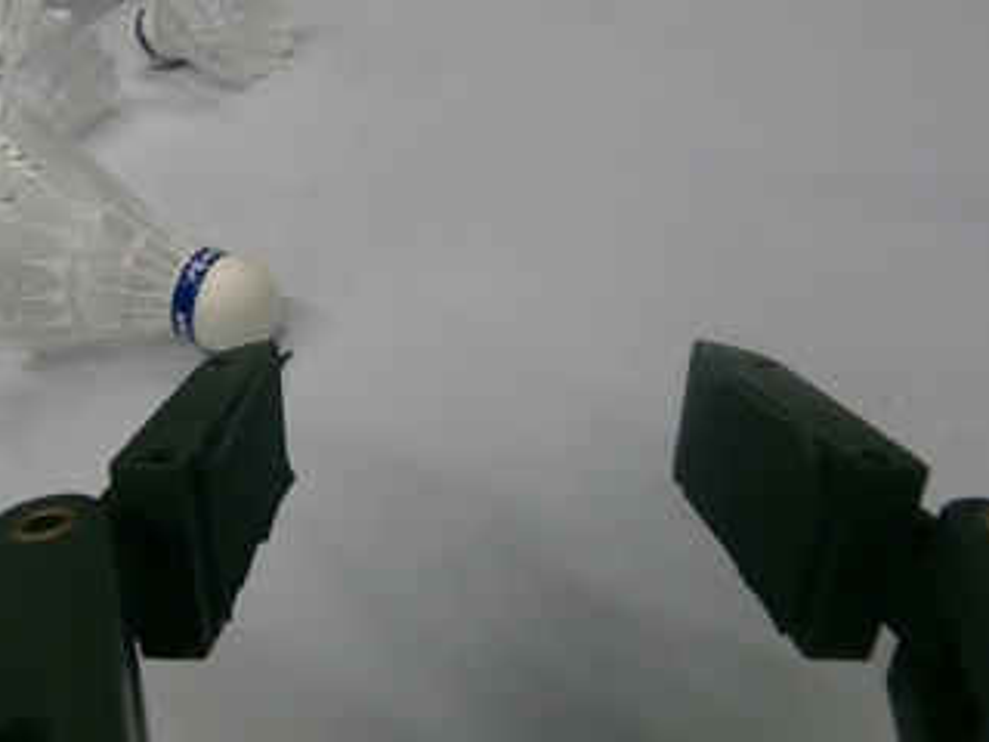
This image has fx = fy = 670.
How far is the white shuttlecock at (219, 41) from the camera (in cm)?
30.9
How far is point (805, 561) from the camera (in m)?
0.074
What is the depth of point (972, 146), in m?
0.187
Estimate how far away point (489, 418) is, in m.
0.153
